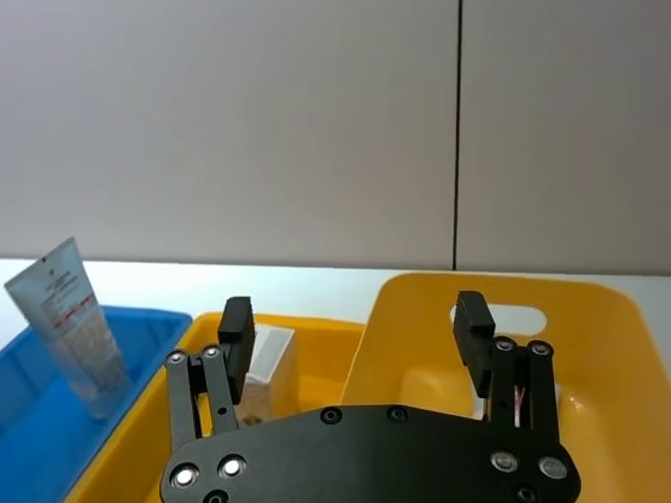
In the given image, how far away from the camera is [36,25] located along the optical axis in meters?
0.545

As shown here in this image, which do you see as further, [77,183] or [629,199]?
[77,183]

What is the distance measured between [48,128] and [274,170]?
1.010 feet

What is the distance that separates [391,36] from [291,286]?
1.070 feet

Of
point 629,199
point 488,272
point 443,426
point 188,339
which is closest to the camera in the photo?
point 443,426

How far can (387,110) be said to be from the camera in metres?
0.523

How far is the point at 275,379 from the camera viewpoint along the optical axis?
1.200ft

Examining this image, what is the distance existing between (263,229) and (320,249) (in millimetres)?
81

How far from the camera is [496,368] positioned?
14.6 cm

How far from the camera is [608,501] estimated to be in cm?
35.4

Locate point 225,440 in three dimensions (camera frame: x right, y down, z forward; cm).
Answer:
(-2.7, 4.6, 11.4)

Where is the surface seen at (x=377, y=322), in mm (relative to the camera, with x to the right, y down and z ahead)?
(35, 60, 397)

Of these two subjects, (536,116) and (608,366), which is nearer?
(608,366)

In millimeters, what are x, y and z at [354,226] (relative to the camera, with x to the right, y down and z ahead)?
(24, -33, 613)

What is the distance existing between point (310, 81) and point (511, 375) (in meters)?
0.445

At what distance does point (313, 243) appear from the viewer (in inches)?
25.17

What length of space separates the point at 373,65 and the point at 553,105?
19.0 cm

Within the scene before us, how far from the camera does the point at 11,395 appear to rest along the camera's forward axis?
0.462m

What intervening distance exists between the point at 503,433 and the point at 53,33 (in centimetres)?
64.1

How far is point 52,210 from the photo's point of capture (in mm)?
694

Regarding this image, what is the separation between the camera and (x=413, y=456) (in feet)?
0.349

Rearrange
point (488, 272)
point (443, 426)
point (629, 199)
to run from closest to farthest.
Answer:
point (443, 426)
point (629, 199)
point (488, 272)

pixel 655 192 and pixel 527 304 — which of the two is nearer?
pixel 527 304
